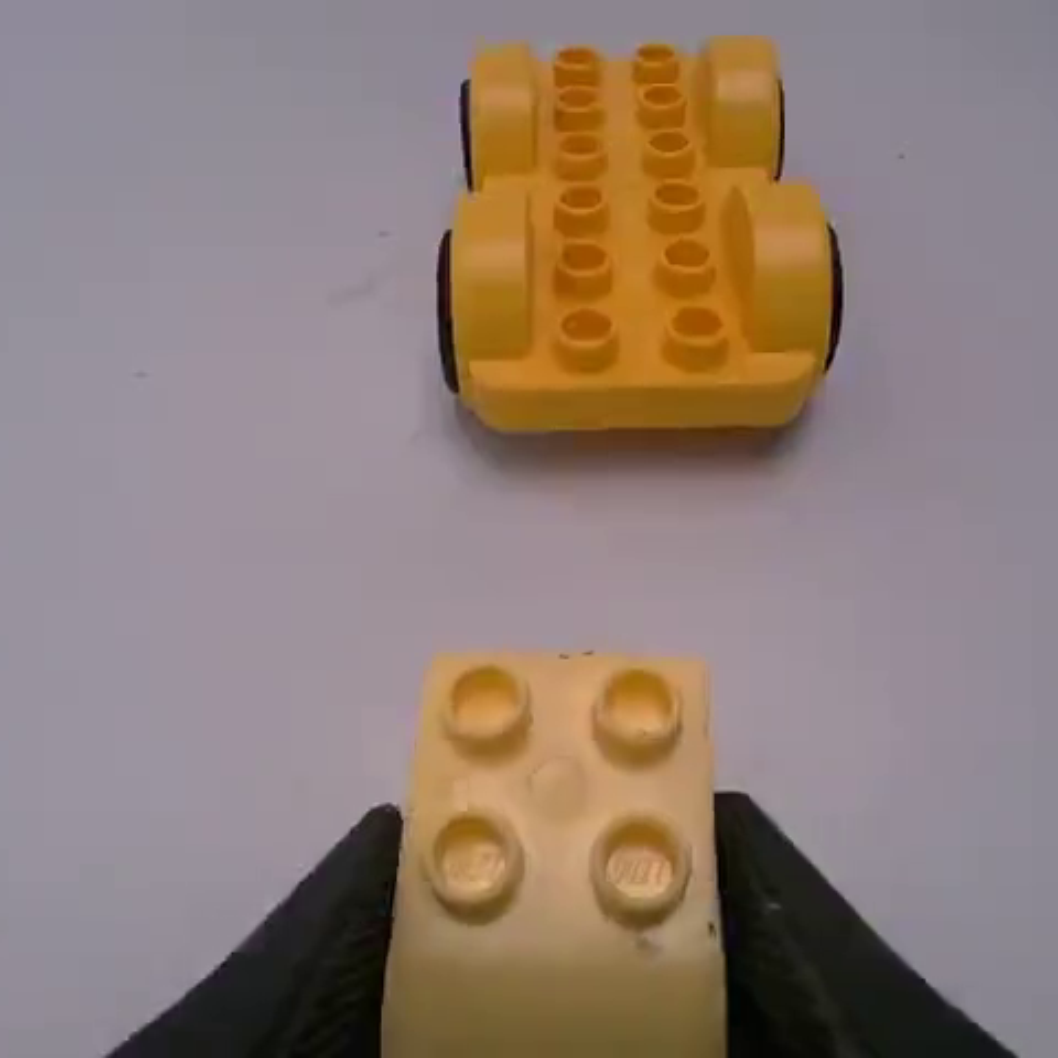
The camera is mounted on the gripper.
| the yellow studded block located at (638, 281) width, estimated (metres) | 0.05 |
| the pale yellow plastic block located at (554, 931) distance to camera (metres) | 0.08 |
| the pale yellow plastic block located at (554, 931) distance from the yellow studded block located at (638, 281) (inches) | 4 |
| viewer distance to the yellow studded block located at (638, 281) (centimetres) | 13 |
